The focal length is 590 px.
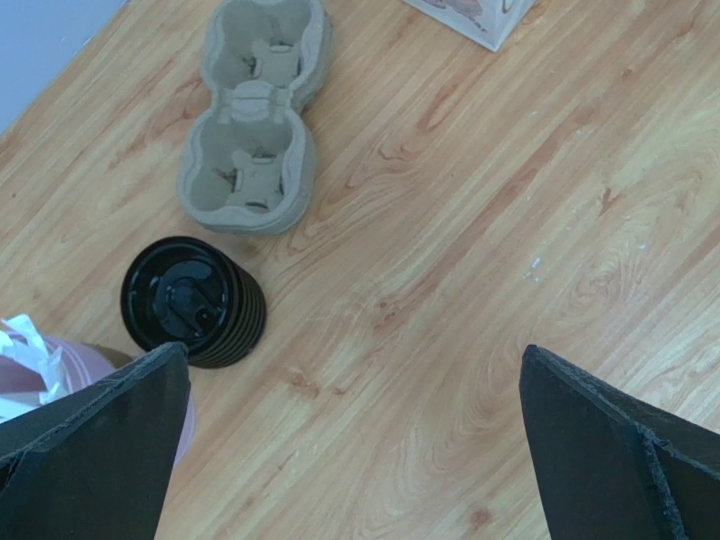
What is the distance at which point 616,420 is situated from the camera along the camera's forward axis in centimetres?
9.4

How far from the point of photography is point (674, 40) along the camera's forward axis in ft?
1.609

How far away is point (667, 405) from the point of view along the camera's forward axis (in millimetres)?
424

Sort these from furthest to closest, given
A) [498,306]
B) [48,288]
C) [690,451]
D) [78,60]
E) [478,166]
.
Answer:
[78,60], [48,288], [478,166], [498,306], [690,451]

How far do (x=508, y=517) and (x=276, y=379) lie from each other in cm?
20.9

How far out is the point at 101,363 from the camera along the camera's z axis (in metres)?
0.399

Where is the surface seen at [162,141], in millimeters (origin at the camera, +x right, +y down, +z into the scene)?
(-189, -122, 568)

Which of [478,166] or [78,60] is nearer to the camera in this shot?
[478,166]

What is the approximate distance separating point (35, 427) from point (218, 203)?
42.4 cm

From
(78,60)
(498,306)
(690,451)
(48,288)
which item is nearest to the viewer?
(690,451)

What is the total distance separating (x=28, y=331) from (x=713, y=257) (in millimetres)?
462

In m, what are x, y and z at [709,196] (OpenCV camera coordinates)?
(0.267, -0.056, 0.454)

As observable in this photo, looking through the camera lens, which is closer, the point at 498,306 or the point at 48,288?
the point at 498,306

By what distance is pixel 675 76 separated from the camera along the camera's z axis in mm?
483

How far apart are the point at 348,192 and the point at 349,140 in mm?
49

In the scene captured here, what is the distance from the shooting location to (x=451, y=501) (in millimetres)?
437

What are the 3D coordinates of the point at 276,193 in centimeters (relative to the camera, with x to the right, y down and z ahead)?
(-7.0, -6.4, 50.3)

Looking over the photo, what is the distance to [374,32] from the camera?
0.550 metres

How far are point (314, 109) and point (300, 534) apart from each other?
1.190 feet

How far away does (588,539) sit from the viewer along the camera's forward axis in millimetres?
104

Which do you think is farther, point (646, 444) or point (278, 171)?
point (278, 171)

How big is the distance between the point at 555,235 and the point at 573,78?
0.138 meters

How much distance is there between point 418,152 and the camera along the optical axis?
51.2 centimetres
